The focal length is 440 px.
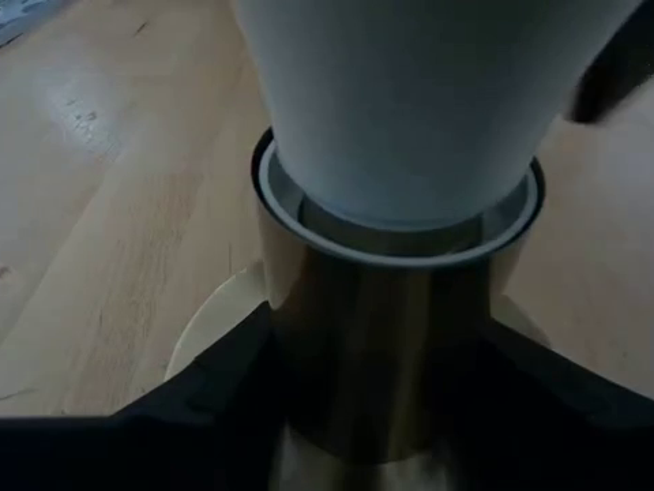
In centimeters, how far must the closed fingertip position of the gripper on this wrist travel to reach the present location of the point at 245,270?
4.9

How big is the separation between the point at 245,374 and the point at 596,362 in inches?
3.96

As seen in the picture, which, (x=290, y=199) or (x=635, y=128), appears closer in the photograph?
(x=290, y=199)

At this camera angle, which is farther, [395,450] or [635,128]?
[635,128]

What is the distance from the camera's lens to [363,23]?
0.04 meters

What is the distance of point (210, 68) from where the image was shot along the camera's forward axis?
25.8 cm

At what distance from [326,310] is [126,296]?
9.8 centimetres

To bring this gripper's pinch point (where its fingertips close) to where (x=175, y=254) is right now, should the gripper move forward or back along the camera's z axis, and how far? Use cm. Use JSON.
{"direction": "forward", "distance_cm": 4.1}

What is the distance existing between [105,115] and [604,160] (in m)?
0.23

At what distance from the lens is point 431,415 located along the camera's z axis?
0.09m

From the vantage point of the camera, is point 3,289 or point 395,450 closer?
point 395,450

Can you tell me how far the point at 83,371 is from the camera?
119mm

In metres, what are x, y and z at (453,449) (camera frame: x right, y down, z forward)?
(0.028, 0.045, 0.096)

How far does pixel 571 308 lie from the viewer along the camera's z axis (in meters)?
0.13

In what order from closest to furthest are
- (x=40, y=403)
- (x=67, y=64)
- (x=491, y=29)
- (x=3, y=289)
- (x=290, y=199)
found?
(x=491, y=29) → (x=290, y=199) → (x=40, y=403) → (x=3, y=289) → (x=67, y=64)

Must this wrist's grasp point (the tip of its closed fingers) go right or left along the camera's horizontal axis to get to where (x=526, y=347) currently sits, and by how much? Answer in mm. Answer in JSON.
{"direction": "right", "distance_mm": 27}

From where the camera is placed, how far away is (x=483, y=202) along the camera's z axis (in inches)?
2.18

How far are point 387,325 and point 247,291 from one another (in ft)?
0.24

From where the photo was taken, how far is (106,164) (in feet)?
0.62

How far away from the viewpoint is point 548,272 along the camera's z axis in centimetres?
14.3

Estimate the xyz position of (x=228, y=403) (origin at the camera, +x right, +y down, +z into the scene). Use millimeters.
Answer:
(-14, 22, 61)

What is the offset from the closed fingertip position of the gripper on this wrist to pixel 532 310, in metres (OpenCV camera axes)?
(0.052, -0.001, 0.023)

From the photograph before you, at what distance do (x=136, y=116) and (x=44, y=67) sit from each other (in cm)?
9.6

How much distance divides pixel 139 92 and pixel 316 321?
0.721 ft

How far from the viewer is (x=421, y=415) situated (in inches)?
3.26

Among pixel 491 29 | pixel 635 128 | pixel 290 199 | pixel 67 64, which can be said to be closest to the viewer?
pixel 491 29

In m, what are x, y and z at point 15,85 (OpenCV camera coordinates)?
(-0.175, -0.090, 0.245)
